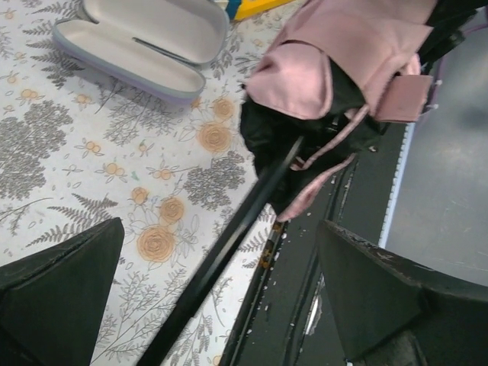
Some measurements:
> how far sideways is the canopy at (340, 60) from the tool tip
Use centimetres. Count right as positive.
+5.2
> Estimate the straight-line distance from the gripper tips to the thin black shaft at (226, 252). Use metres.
0.020
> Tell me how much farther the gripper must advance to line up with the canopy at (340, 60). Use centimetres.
4.8
